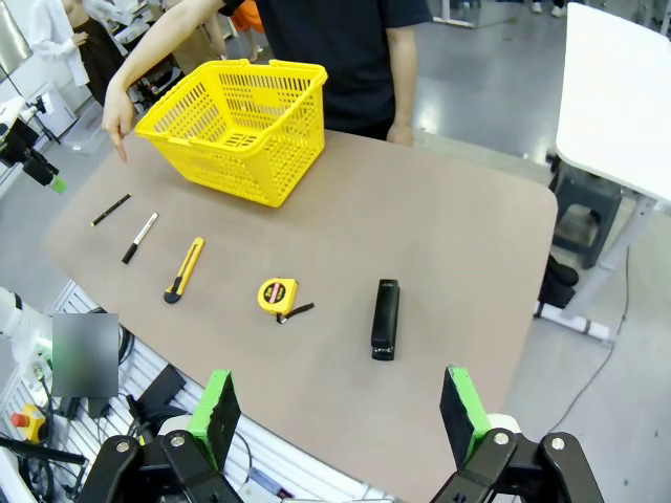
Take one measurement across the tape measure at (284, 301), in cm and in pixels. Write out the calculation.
Actual span ≈ 7.2 cm
Endpoints: (269, 280), (294, 315)
Span in pixels = √((294 - 269)² + (315 - 280)²) = 43 px
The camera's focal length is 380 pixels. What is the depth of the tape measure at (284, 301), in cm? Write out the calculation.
Distance from the camera = focal length · actual span / span in pixels = 380 · 7.2 / 43 = 63.6 cm
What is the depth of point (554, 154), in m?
1.88
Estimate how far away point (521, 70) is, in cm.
233.0
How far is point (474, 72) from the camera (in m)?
2.38
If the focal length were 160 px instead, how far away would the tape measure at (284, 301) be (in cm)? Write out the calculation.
Distance from the camera = focal length · actual span / span in pixels = 160 · 7.2 / 43 = 26.8 cm
